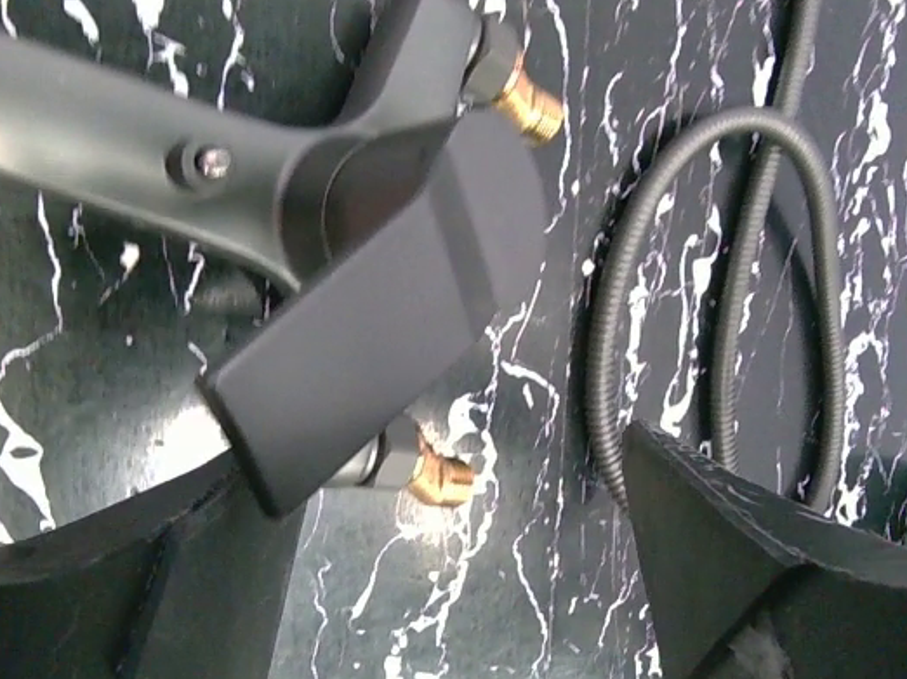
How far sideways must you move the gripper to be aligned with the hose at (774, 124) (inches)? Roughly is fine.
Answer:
Right 6 in
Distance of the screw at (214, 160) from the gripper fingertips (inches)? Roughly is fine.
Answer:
~4 in
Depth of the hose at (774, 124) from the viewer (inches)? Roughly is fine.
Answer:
~13 in
